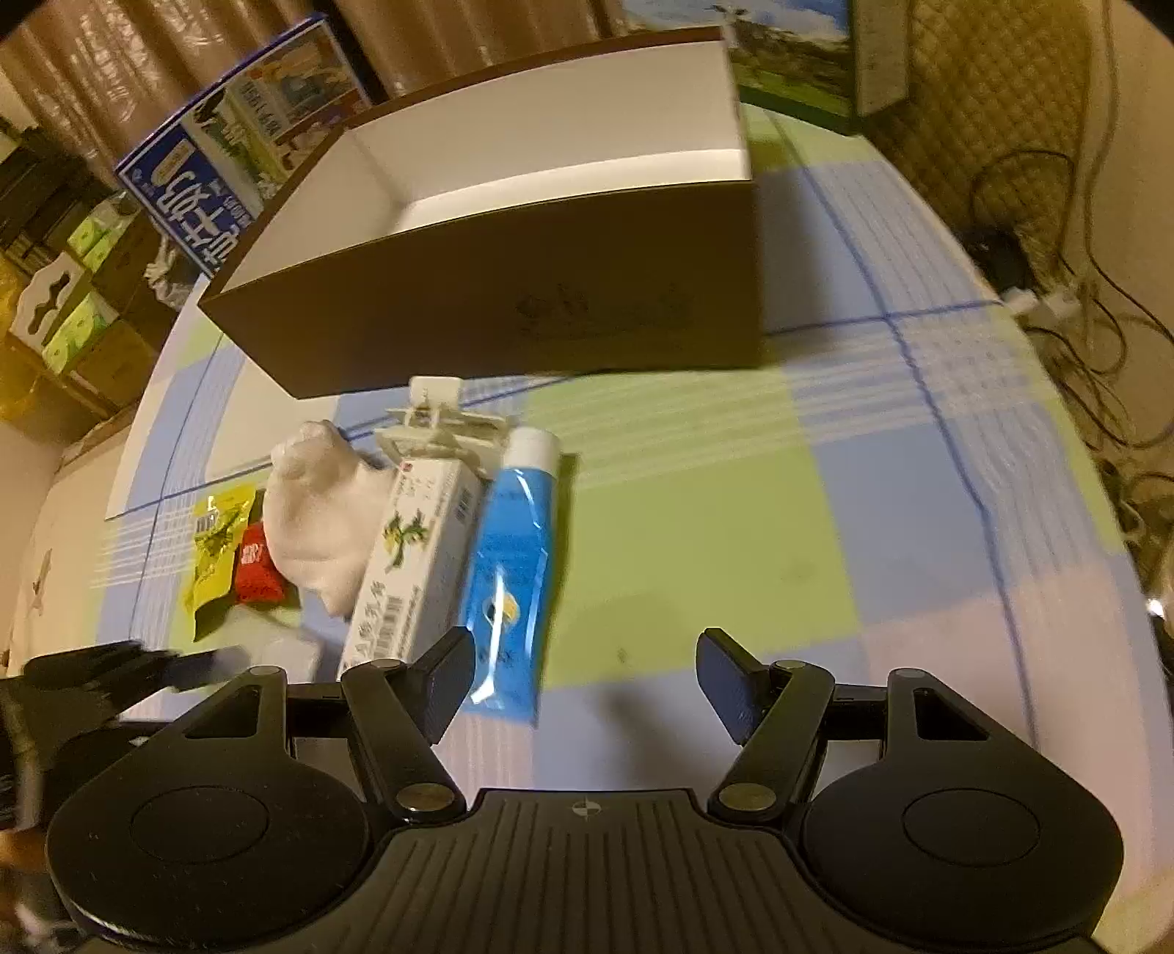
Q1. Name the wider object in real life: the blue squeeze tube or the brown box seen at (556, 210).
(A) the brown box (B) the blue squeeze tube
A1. A

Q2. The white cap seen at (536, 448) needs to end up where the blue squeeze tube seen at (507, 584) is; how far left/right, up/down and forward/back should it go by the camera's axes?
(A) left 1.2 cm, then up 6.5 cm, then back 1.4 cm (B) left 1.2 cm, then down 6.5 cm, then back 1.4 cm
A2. B

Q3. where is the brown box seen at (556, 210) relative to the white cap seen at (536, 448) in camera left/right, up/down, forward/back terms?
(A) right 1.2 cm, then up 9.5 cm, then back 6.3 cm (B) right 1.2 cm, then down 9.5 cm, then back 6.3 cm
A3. A

